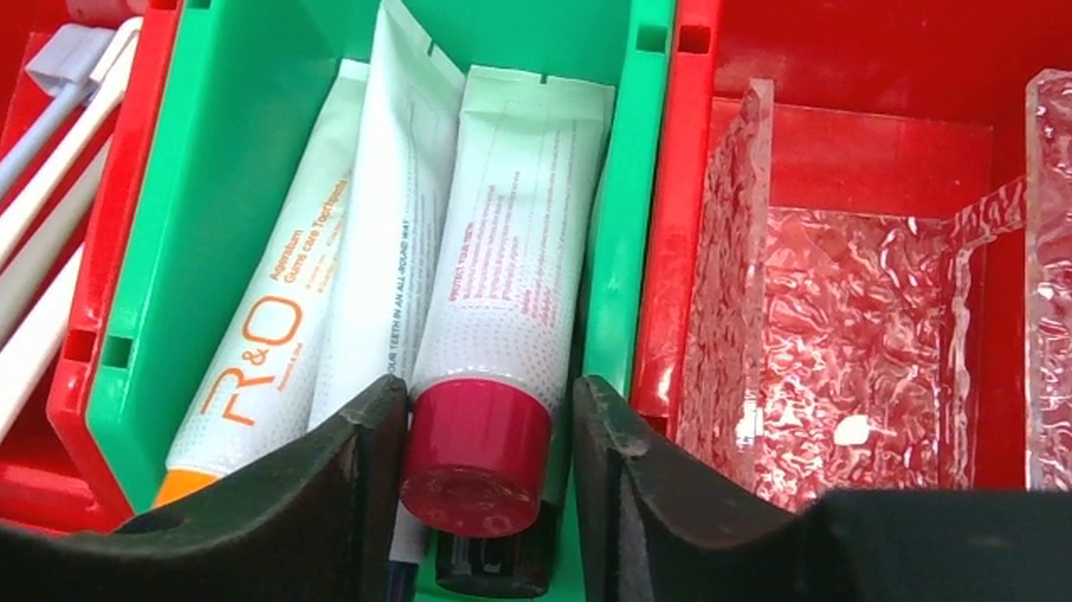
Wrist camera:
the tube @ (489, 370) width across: 3.1 cm
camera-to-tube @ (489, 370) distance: 14.1 cm
